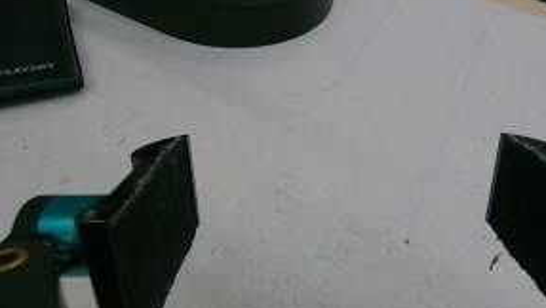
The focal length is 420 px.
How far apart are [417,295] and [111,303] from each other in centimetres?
12.9

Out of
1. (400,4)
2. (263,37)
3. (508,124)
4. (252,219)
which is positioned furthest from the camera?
(400,4)

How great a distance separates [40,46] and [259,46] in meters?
0.12

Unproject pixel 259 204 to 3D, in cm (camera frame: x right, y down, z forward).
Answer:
(-0.6, 2.4, 19.2)

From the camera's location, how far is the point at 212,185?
0.652 ft

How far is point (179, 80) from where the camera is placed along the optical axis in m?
0.25

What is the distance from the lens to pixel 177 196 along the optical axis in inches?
4.02

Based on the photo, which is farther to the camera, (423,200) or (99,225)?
(423,200)

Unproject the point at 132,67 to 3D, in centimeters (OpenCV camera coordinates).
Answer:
(-8.2, -5.1, 25.7)

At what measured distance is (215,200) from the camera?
0.19 m

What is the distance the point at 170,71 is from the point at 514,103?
8.35 inches

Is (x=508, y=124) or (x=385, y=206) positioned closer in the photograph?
(x=385, y=206)

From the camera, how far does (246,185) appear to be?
0.20 m

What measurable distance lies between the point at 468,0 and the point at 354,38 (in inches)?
4.73

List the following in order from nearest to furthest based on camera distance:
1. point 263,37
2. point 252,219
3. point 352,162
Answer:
point 252,219
point 352,162
point 263,37

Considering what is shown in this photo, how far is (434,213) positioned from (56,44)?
0.731 ft

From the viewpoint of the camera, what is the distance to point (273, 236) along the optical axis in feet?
0.59

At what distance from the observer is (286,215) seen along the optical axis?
188 millimetres

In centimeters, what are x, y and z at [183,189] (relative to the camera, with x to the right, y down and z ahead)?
(-2.2, 0.9, 10.7)

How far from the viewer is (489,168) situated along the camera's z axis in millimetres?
211

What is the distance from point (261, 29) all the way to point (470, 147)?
5.72 inches

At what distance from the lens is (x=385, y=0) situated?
32.4cm

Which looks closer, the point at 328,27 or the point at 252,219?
the point at 252,219
